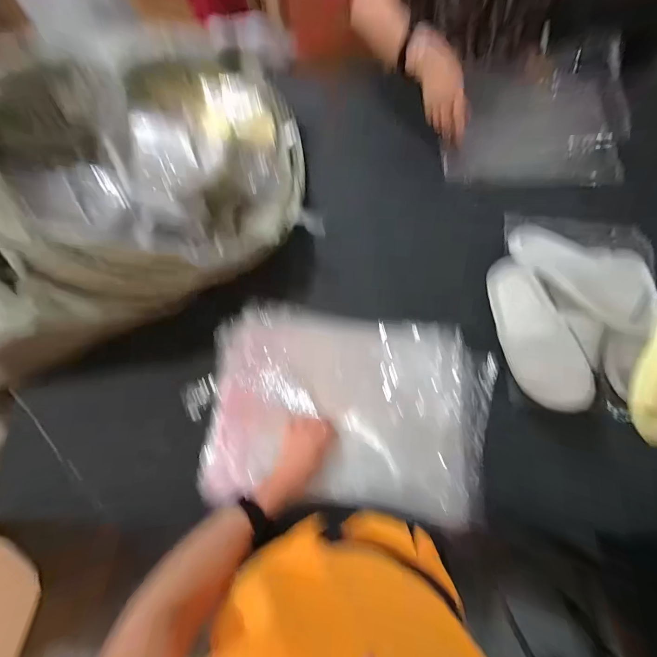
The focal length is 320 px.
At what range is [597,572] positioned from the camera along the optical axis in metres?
0.727

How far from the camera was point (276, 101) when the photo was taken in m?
0.692

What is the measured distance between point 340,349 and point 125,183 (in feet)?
1.446

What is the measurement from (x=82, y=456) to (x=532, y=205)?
3.603 feet

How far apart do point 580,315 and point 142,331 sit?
774 millimetres

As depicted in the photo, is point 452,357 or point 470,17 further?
point 470,17

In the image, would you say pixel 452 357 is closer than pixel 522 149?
Yes

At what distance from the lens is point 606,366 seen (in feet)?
1.898

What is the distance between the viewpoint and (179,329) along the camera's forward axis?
665mm

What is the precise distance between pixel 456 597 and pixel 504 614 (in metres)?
0.661

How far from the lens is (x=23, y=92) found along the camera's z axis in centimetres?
44.5

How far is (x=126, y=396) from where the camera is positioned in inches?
23.72

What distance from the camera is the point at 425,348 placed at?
0.557 metres

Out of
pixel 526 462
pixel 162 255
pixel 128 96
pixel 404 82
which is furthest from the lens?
pixel 526 462

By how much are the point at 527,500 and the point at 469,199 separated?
0.798m

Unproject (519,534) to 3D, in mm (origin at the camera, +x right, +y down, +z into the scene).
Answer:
(518, 558, 861)

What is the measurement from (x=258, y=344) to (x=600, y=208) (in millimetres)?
798

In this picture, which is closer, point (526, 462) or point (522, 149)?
point (522, 149)

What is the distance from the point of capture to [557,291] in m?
0.550

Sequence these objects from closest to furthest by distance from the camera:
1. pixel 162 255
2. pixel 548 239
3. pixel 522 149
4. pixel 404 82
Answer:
1. pixel 162 255
2. pixel 548 239
3. pixel 404 82
4. pixel 522 149

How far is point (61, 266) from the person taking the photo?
0.400 metres

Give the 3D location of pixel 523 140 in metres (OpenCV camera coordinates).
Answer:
(0.466, -0.449, 0.760)

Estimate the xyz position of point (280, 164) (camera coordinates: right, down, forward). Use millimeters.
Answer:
(-98, -339, 657)
